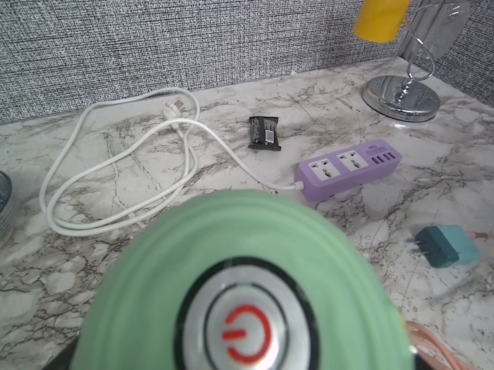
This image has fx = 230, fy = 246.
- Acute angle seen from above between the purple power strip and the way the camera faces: 63 degrees
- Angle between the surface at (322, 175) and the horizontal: 2 degrees
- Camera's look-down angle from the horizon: 50 degrees
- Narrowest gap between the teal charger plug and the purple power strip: 8.3 centimetres
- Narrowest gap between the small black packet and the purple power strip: 5.6 centimetres
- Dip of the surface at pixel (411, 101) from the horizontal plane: 3 degrees
